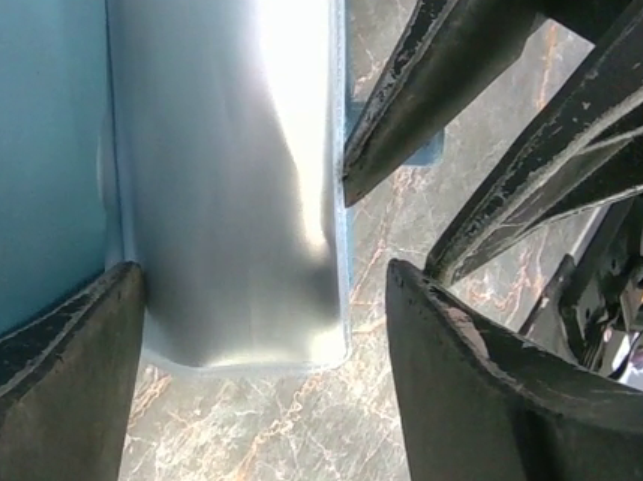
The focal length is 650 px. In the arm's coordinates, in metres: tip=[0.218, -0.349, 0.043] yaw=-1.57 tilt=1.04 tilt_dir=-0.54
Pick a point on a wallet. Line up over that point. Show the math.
Wallet: at (131, 87)
Where the gripper would land: (262, 276)
Offset right in the image ~ -0.027 m
Offset up in the image ~ 0.042 m
Image right, in the arm's axes = (cos(yaw), sin(yaw)) = (cos(-1.57), sin(-1.57)) = (0.001, -1.000)
Image up, in the arm's axes = (-sin(yaw), cos(yaw)) = (1.000, 0.001)
Move = offset right * image right + offset up * image up = -0.027 * (0.001, -1.000) + 0.042 * (1.000, 0.001) = (0.042, 0.027) m
Target = tip + move = (0.218, -0.349) + (0.042, 0.027) = (0.260, -0.322) m
Length of the move = sqrt(0.042**2 + 0.027**2) = 0.050 m
Lined up before moving (within 0.02 m)? 0.050 >= 0.02, so no
